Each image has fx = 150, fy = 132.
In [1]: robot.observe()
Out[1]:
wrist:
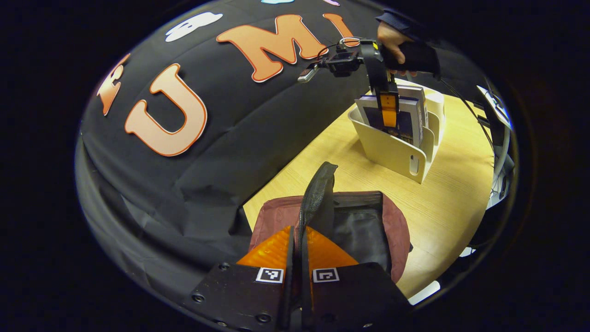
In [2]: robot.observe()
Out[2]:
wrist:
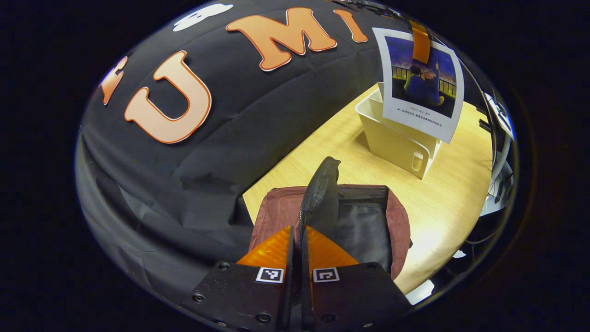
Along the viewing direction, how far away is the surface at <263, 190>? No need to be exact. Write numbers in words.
Sixty-six centimetres.
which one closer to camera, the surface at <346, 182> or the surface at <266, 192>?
The surface at <346, 182>.
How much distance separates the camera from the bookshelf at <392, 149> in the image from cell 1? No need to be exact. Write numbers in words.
Thirty-two centimetres.
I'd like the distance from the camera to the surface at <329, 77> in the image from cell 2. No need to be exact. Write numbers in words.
Fifty-two centimetres.
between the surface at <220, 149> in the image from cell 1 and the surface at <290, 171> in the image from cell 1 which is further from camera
The surface at <290, 171> in the image from cell 1.
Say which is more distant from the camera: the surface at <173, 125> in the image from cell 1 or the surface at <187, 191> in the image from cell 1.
The surface at <187, 191> in the image from cell 1.
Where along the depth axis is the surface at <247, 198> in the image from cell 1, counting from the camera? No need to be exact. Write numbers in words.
Seventy-one centimetres.
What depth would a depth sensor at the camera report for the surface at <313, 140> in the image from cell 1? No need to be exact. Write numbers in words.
Seventy-one centimetres.
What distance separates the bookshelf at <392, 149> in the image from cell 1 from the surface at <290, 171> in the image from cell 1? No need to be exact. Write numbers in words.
Forty-five centimetres.
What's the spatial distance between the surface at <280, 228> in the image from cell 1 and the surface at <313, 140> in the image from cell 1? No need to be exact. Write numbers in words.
Fifty centimetres.
